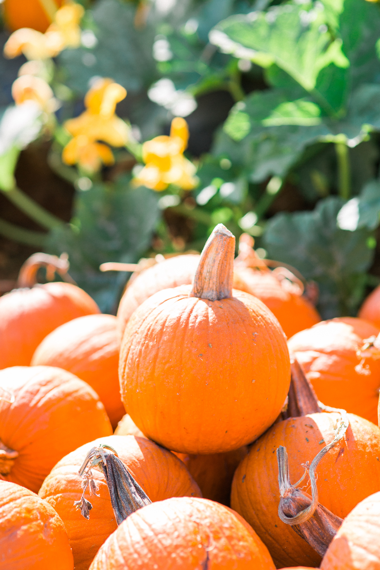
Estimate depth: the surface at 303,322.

88.1 cm

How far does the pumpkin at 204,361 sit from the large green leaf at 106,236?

54.3 cm

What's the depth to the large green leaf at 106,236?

117.0 cm

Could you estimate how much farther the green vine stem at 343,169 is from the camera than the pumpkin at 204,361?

41.7 cm

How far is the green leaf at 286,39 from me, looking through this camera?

98.4 cm

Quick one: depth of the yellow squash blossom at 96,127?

112.1 cm

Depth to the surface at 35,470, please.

72.9 cm

